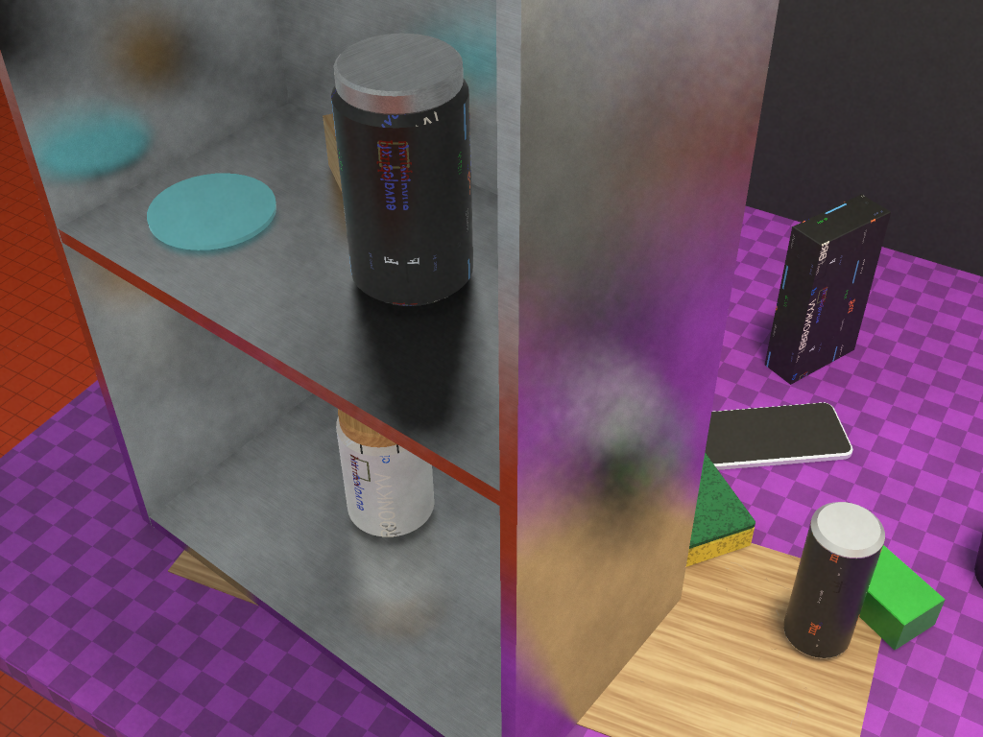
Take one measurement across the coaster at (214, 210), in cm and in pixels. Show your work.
Real size ≈ 9.0 cm
Opposite edges: (147, 220), (275, 202)
Size in pixels = √((275 - 147)² + (220 - 202)²) = 129 px
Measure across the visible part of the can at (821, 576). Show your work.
Real size ≈ 5.2 cm
Opposite edges: (797, 568), (867, 591)
Size in pixels = √((867 - 797)² + (591 - 568)²) = 74 px
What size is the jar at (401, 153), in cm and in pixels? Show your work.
Real size ≈ 16.5 cm
Opposite edges: (398, 33), (406, 305)
Size in pixels = √((406 - 398)² + (305 - 33)²) = 272 px
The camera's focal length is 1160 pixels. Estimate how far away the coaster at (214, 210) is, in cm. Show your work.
Distance = focal length × real size / size in pixels = 1160 × 9.0 / 129 = 80.9 cm
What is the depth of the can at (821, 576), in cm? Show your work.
Distance = focal length × real size / size in pixels = 1160 × 5.2 / 74 = 81.5 cm
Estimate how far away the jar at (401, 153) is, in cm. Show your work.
Distance = focal length × real size / size in pixels = 1160 × 16.5 / 272 = 70.4 cm
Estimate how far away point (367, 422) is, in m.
0.678
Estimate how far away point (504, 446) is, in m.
0.598
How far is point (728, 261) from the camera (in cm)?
71.7
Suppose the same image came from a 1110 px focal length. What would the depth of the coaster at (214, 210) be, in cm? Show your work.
Distance = focal length × real size / size in pixels = 1110 × 9.0 / 129 = 77.4 cm
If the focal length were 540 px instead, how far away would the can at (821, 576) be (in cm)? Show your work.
Distance = focal length × real size / size in pixels = 540 × 5.2 / 74 = 37.9 cm
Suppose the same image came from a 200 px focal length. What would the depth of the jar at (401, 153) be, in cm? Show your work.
Distance = focal length × real size / size in pixels = 200 × 16.5 / 272 = 12.1 cm
